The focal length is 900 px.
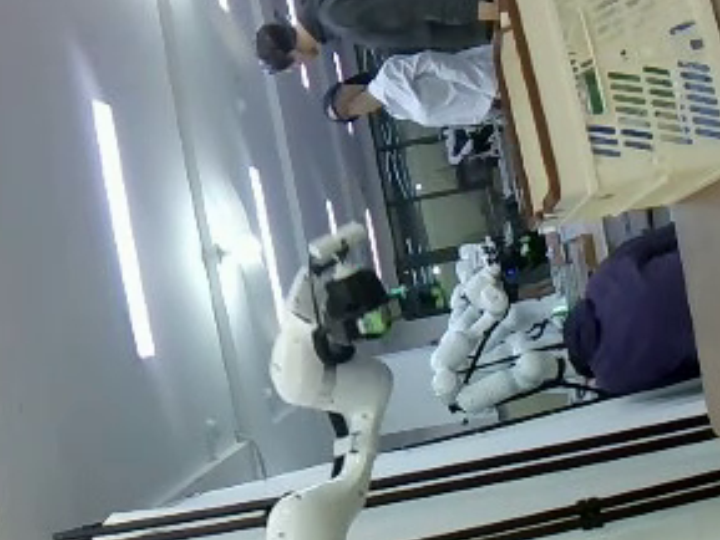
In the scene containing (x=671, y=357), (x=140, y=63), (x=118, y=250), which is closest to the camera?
(x=671, y=357)

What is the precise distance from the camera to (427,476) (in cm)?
183.2

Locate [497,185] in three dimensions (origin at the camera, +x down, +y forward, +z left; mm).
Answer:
(-650, 6664, -1023)

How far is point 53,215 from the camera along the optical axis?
3.09m

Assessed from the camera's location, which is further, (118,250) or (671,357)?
(118,250)

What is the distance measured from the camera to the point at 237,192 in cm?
489.7

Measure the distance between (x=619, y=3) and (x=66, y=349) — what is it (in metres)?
2.53

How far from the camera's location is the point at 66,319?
9.905ft

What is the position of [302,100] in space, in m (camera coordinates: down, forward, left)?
(-1.215, 6.297, 0.408)

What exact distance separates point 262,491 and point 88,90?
219.3 cm

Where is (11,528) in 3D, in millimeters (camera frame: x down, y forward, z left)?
(744, 2436, 1046)

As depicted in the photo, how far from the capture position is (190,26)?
4782mm

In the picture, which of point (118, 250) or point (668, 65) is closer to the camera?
point (668, 65)

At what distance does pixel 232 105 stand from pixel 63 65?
179.6cm

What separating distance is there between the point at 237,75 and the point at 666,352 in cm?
375.2

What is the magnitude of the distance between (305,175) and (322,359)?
4.99 metres

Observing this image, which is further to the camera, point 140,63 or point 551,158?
point 140,63

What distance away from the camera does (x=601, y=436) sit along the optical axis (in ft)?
5.70

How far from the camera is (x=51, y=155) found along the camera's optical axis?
10.347ft

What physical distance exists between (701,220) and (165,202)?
10.645ft

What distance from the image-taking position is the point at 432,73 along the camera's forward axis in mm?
3234

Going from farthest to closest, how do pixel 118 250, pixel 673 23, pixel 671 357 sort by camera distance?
1. pixel 118 250
2. pixel 671 357
3. pixel 673 23

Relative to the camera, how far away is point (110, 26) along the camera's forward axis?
3876 millimetres
